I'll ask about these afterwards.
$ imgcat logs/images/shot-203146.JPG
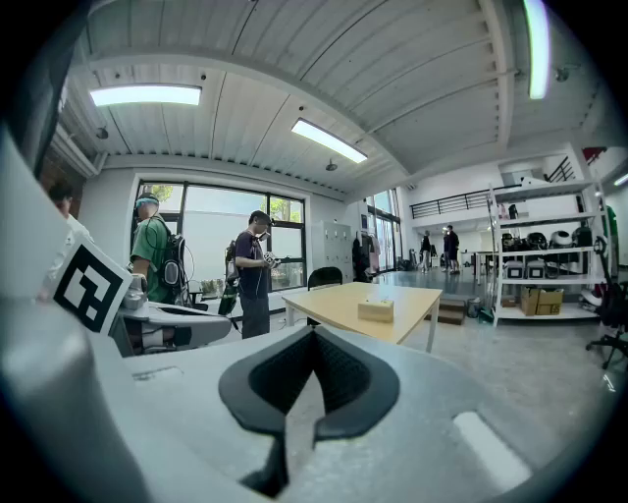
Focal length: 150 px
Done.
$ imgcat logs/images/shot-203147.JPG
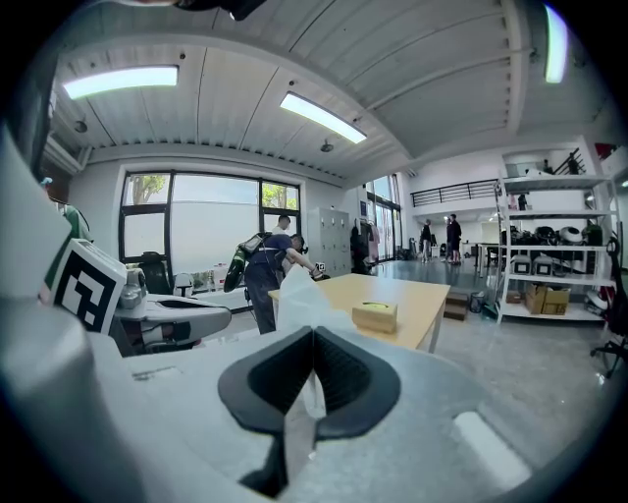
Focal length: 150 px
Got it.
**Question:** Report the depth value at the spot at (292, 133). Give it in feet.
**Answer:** approximately 5.9 feet

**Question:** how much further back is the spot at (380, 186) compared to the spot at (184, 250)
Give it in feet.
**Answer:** approximately 9.1 feet

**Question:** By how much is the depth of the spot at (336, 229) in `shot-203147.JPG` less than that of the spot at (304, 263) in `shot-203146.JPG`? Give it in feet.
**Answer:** 1.6 feet

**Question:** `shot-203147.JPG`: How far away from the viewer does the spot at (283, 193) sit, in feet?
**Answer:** approximately 9.6 feet

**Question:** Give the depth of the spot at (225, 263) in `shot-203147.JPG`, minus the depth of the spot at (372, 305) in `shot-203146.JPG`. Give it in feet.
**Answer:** 5.6 feet

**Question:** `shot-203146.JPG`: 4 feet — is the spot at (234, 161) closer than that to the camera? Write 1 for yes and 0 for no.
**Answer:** 0

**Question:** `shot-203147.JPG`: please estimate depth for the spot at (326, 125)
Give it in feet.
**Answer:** approximately 4.5 feet

